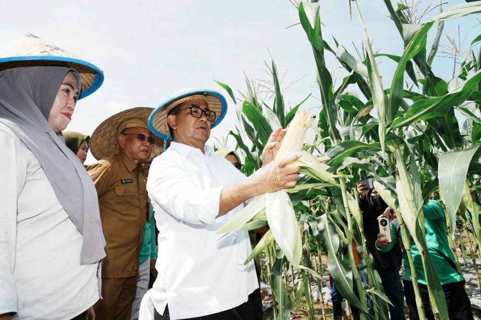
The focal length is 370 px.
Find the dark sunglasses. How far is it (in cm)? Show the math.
Pixel: (200, 111)
Edge pixels: (186, 107), (215, 117)
Size in the image = sqrt((215 - 186)**2 + (117 - 107)**2) = 31 px
Real size ~ 13.2 cm
Depth = focal length * real size / size in the image = 370 * 13.2 / 31 = 157.5 cm
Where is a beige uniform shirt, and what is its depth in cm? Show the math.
Pixel: (120, 212)
Edge pixels: (119, 153), (124, 276)
Size in the image = sqrt((124 - 119)**2 + (276 - 153)**2) = 123 px
Real size ~ 74.1 cm
Depth = focal length * real size / size in the image = 370 * 74.1 / 123 = 222.9 cm
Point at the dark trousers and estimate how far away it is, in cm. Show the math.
Pixel: (451, 301)
Edge pixels: (406, 297), (470, 304)
Size in the image = sqrt((470 - 406)**2 + (304 - 297)**2) = 64 px
Real size ~ 37.7 cm
Depth = focal length * real size / size in the image = 370 * 37.7 / 64 = 218.0 cm
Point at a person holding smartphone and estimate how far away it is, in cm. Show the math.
Pixel: (439, 263)
Edge pixels: (389, 207), (451, 319)
Size in the image = sqrt((451 - 389)**2 + (319 - 207)**2) = 128 px
Real size ~ 77.1 cm
Depth = focal length * real size / size in the image = 370 * 77.1 / 128 = 222.9 cm
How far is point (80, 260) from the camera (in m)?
1.192
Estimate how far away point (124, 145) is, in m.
2.359
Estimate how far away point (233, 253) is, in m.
1.397
